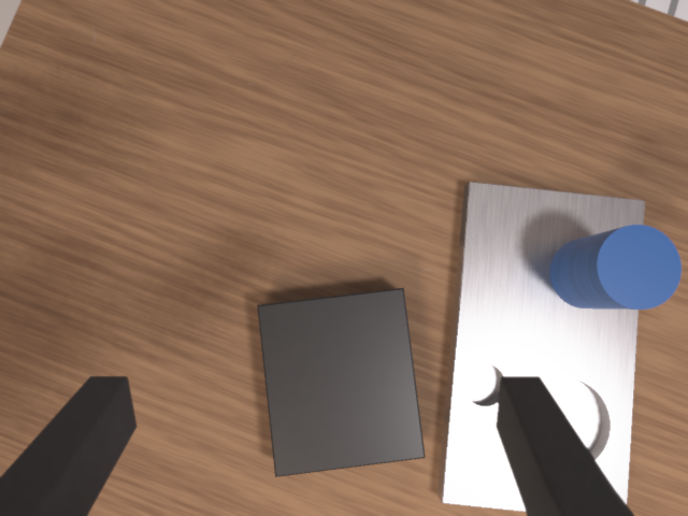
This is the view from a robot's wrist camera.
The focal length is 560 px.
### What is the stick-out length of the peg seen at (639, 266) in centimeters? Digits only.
4.8

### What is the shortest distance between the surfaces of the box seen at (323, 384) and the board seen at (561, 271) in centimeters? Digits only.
1.1

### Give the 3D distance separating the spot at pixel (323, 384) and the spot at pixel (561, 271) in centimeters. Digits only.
11.8

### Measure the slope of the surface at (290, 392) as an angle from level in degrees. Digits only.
0

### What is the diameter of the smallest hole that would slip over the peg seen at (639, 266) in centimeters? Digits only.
3.3

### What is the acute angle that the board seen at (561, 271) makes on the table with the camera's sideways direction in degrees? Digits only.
84

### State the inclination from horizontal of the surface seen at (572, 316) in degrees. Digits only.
0

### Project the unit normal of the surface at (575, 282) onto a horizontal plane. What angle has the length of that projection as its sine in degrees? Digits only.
90

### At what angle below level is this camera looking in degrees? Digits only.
85

